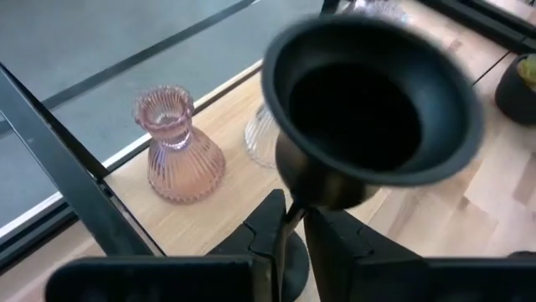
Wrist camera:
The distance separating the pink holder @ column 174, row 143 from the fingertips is 132mm.
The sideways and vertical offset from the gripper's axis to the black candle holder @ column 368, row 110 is 20mm to the right and 40mm up.
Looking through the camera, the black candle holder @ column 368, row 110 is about 81mm away.
